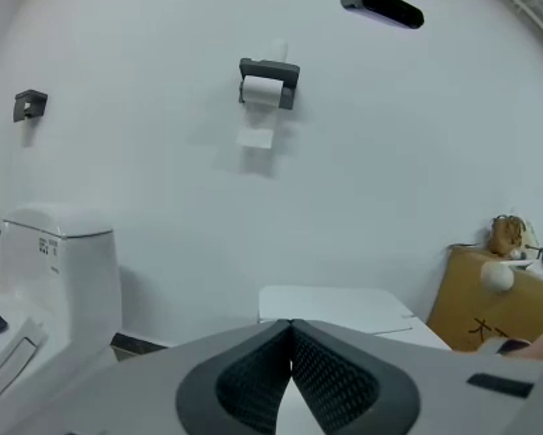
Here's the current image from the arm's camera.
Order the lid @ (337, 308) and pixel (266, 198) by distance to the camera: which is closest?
The lid @ (337, 308).

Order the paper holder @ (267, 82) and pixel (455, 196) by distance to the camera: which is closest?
The paper holder @ (267, 82).

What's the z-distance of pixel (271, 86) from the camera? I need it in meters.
0.47 m.

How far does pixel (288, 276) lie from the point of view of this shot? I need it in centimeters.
64 cm.

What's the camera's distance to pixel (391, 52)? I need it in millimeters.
531 mm.

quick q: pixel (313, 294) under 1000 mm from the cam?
Yep.

